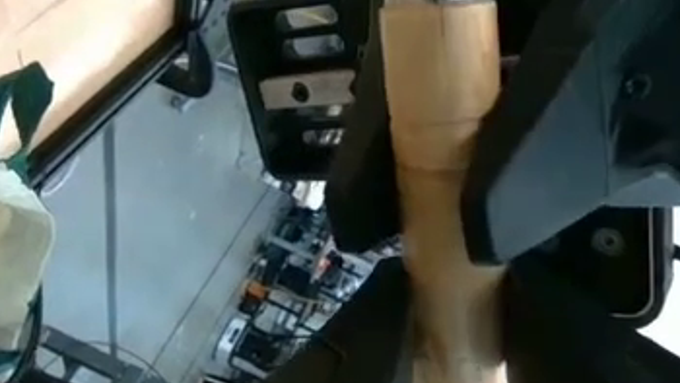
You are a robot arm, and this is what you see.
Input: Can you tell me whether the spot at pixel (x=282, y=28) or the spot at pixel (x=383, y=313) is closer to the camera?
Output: spot at pixel (x=383, y=313)
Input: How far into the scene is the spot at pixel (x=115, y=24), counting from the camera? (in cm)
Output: 55.2
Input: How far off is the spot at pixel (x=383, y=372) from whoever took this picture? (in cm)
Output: 6.6
